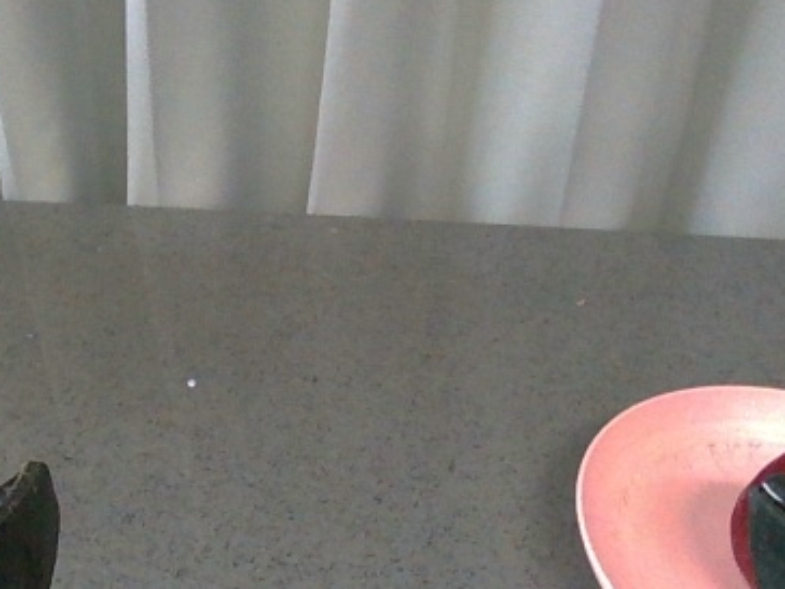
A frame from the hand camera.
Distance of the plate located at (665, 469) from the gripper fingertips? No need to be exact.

40cm.

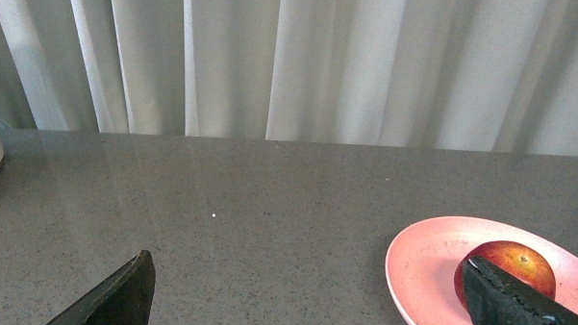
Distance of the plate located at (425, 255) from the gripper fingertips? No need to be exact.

40cm.

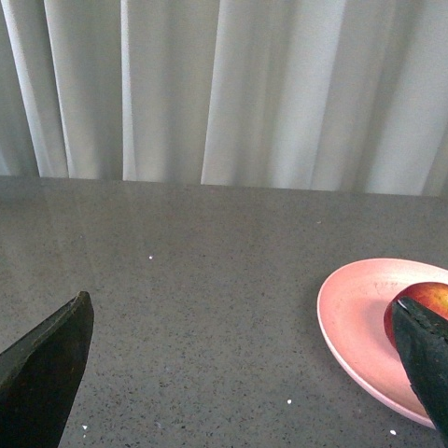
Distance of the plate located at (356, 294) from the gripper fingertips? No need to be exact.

40cm.

